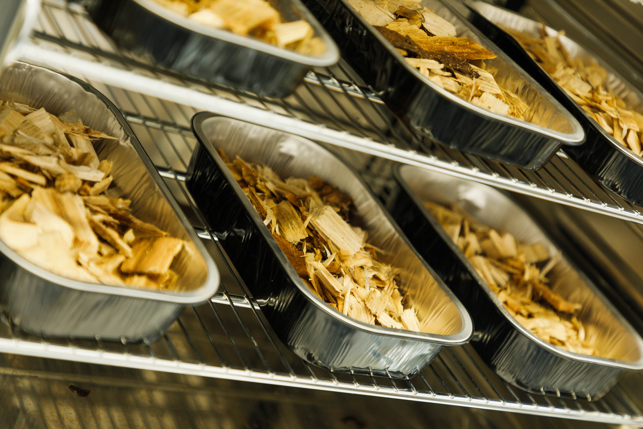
closer to camera (the spot at pixel 312,332 vs the wood chip pile @ 326,244) ... the spot at pixel 312,332
Euclidean the disposable loaf pan @ 281,276–the wood chip pile @ 326,244 ... 2.7 inches
distance from the spot at pixel 291,224 to the spot at pixel 509,75 ... 5.8 inches
the disposable loaf pan @ 281,276 depth from viewpoint ... 15.7 inches
the spot at pixel 375,62 distance from viewpoint ... 16.3 inches
measured depth of the spot at pixel 291,224 ... 18.0 inches
camera depth of the spot at pixel 509,75 ... 18.3 inches
